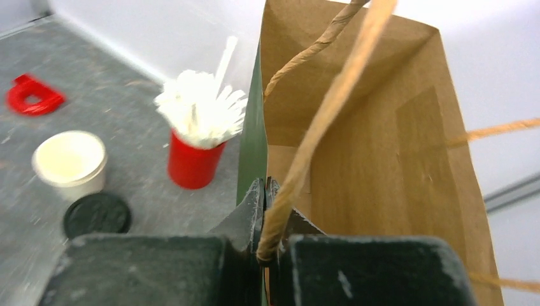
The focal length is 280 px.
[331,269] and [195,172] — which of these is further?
[195,172]

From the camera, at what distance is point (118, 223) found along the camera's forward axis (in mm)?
404

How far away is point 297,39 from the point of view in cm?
22.6

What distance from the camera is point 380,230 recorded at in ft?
0.79

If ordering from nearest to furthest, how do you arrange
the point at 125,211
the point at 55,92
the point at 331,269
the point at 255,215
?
1. the point at 331,269
2. the point at 255,215
3. the point at 125,211
4. the point at 55,92

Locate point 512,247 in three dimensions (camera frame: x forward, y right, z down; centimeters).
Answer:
(49.4, 44.1, 17.0)

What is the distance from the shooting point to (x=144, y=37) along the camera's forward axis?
688 millimetres

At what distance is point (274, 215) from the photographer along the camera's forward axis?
93mm

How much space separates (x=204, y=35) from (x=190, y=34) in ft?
0.12

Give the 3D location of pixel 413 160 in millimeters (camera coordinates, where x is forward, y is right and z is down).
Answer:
(219, 116, 6)

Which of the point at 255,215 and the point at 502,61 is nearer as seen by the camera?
the point at 255,215

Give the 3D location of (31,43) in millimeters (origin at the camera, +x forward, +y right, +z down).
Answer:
(669, -581, -271)

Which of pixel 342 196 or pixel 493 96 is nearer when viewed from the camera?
pixel 342 196

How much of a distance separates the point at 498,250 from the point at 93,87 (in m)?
0.94

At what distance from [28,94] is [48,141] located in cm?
25.8

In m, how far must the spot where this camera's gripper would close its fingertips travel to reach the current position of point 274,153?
0.22

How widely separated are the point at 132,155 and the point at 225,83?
273 millimetres

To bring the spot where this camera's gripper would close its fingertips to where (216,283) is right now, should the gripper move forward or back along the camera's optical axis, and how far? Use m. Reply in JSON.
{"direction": "back", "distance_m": 0.116}

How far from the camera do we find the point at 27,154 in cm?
52.5

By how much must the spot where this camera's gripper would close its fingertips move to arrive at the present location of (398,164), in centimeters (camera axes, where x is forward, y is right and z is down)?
(8.4, 11.2, -0.8)

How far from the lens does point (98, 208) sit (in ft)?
1.33

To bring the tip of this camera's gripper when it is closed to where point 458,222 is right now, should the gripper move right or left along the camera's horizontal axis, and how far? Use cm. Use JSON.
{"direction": "right", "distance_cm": 12.5}

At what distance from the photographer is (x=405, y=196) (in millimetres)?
222

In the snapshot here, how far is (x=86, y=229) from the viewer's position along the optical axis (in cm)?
38.8

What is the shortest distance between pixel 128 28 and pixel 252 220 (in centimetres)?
77.5

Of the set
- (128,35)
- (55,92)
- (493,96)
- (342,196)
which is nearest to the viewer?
(342,196)

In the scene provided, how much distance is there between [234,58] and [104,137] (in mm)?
335
